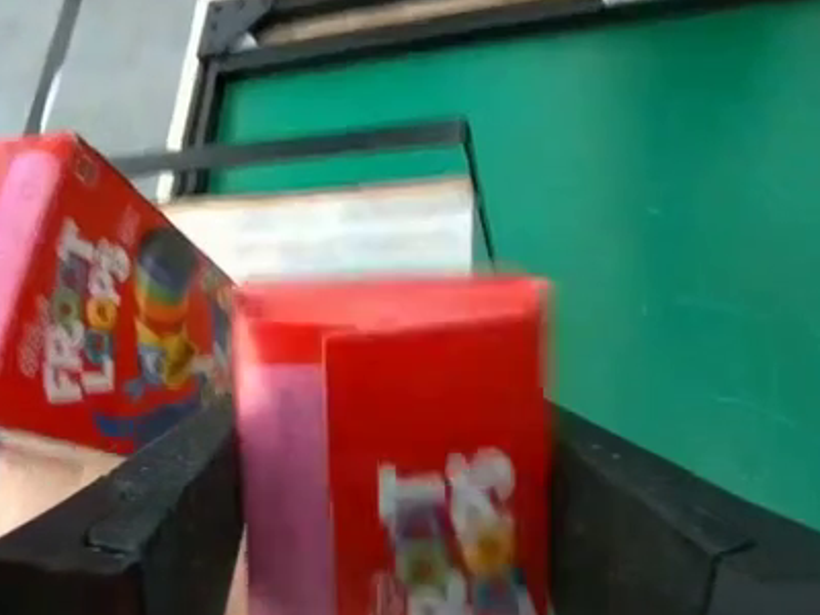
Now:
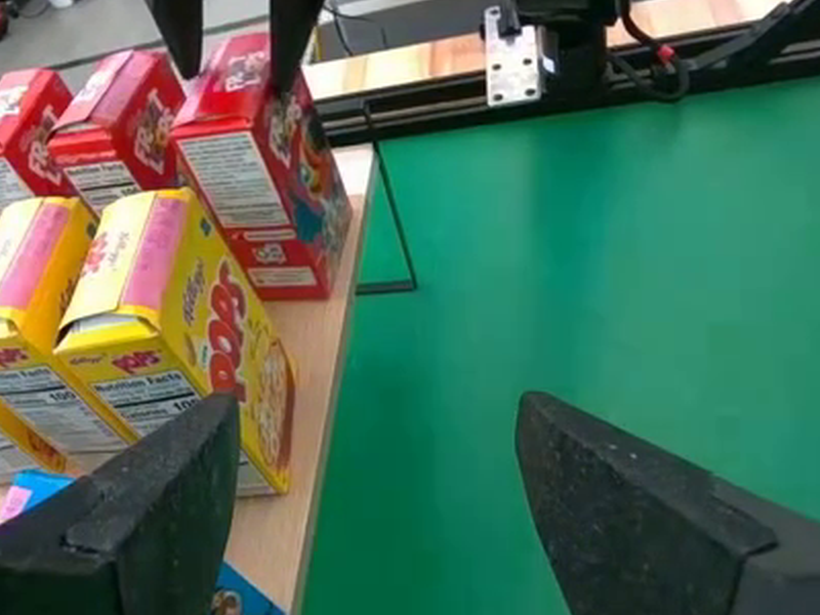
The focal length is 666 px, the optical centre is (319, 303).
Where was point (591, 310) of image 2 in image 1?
[778, 376]
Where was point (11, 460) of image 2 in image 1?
out of view
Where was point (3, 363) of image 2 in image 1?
out of view
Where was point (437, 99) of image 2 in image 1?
out of view
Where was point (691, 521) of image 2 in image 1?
on the gripper
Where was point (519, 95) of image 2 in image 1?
out of view
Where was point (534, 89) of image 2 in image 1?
out of view
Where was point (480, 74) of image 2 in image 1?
out of view
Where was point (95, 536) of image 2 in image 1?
on the gripper
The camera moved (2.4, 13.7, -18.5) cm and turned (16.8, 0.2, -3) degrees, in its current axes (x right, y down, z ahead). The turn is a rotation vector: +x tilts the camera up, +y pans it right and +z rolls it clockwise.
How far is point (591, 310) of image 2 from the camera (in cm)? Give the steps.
Match in image 1: (778, 376)
Lens distortion: small
Without the rotation = (778, 376) rotated by (-16.8, -0.2, 3) degrees = (804, 613)
Shift in y = 613 − 310 = 303 px
Pixels from centre = 613 − 303 = 310 px
Depth = (focal length × move down − pixels from centre × move ahead) / shift = (666 × 13.7 − 310 × (-18.5)) / 303 = (9124.2 − (-5735)) / 303 = 14859.2 / 303 = 49.0 cm
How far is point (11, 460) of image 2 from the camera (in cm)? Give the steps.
Match in image 1: out of view, so can't triangulate
Depth by eye ≈ 32.9 cm
